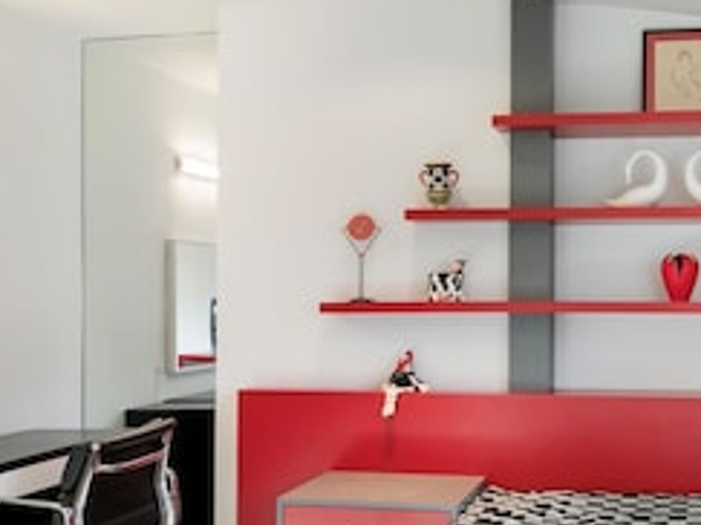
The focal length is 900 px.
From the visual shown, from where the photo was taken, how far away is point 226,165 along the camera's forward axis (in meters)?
3.89

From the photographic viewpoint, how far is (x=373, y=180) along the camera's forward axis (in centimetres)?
368

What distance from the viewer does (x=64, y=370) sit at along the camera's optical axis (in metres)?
4.33

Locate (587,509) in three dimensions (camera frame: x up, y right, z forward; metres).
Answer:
(-0.80, 0.76, 2.79)

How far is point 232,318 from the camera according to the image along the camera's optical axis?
3.85 meters

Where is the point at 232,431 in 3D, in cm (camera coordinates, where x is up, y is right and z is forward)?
(-69, -45, 384)

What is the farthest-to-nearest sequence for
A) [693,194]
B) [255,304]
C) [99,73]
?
[99,73] > [255,304] > [693,194]

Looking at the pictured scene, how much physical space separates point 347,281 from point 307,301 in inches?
7.3

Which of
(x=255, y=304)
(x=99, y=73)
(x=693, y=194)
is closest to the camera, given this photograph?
(x=693, y=194)

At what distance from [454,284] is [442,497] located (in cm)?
86

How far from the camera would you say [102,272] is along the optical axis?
4502 mm

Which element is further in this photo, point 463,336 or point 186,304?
point 186,304

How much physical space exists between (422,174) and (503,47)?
0.59 meters

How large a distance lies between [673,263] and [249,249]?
1.71 m

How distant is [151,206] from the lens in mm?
4595

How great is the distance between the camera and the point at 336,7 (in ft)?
12.3

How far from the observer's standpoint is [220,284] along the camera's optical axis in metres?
3.86

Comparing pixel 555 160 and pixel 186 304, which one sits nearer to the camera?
pixel 555 160

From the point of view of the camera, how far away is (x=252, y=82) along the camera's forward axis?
3867 mm

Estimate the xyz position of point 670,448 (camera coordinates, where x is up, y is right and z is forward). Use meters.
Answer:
(-0.67, 1.14, 3.06)

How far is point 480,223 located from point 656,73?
0.89 meters

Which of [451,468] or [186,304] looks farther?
[186,304]

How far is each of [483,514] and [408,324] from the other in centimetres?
98
